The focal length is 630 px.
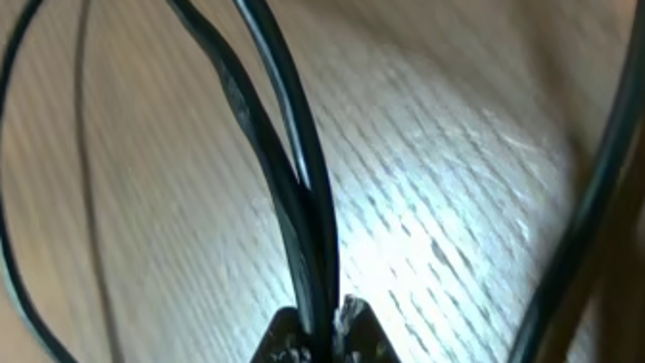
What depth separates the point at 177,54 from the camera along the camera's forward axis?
0.174 m

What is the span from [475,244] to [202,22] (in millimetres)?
90

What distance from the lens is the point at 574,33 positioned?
4.47 inches

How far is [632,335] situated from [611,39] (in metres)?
0.052

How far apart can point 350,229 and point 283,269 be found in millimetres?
22

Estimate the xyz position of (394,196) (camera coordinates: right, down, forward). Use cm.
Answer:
(1.6, 0.3, 13.6)

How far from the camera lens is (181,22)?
170 millimetres

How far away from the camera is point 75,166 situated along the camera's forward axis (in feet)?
0.661

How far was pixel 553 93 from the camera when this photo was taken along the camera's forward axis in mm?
116

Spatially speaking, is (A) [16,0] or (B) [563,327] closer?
(B) [563,327]

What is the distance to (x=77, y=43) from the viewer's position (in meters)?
0.200

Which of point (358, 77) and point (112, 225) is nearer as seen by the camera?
point (358, 77)

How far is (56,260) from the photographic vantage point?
209 millimetres

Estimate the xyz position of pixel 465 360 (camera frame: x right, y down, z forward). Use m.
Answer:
(0.029, 0.036, 0.128)

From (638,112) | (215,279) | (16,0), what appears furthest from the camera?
(16,0)

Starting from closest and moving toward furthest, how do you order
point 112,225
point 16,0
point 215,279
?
point 215,279
point 112,225
point 16,0

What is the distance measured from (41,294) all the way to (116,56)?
0.088 m

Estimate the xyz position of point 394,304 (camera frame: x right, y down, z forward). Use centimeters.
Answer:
(1.5, 2.6, 13.7)

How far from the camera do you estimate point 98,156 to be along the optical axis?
195 mm

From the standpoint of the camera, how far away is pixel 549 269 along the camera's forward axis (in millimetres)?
117

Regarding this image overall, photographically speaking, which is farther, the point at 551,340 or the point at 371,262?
the point at 371,262

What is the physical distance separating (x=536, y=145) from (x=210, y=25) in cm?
8.9

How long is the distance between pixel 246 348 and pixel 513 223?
3.03 inches
